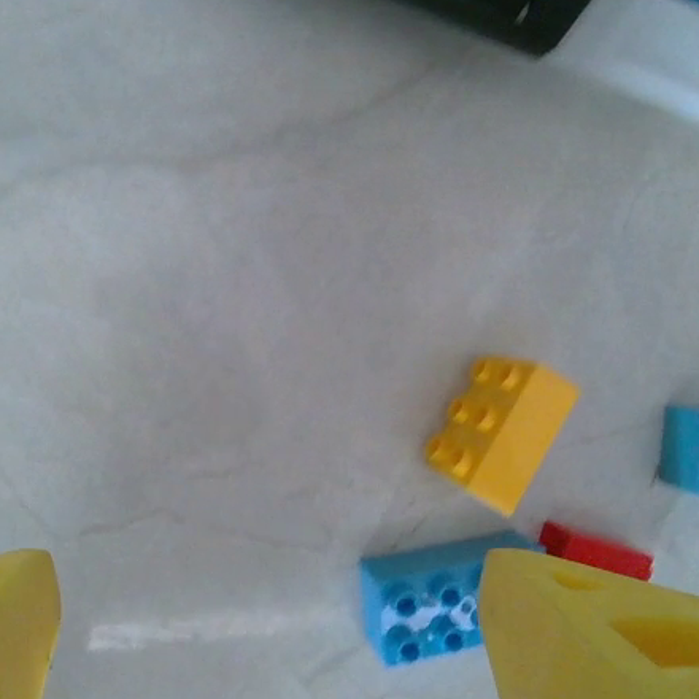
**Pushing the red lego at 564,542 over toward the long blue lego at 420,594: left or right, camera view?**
left

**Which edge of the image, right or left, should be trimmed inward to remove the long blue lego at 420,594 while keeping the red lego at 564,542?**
left

